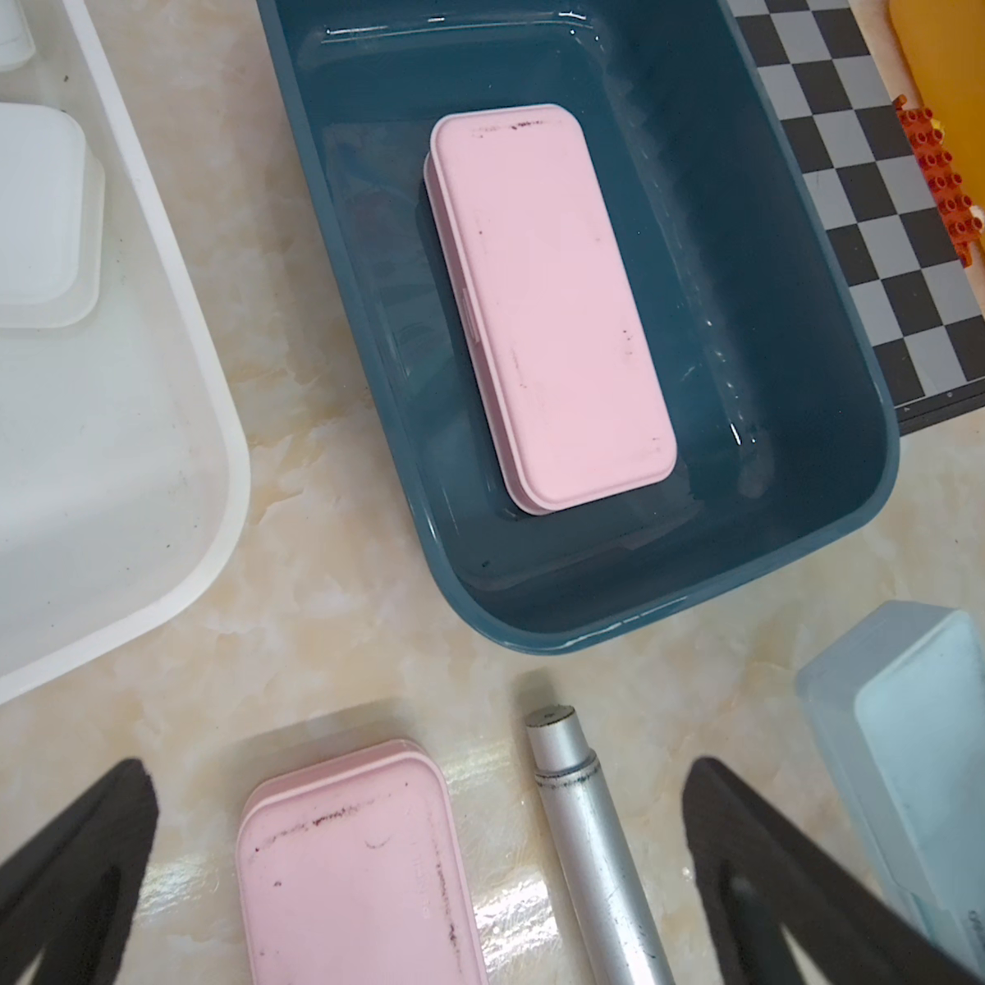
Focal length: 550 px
**Question:** For the top pink case located at (x=563, y=367), the stationary target, which direction must the dark blue bin located at (x=782, y=415) be moved horizontally in the image?
**Answer:** left

**Question:** In which vertical direction, as seen in the image, should the gripper move to get closer to the top pink case located at (x=563, y=367)?
**Answer:** up

**Question:** If the camera-carrying gripper advances 10 centimeters, do the fingertips travel past the point even with the dark blue bin located at (x=782, y=415)? Yes or no?
**Answer:** no

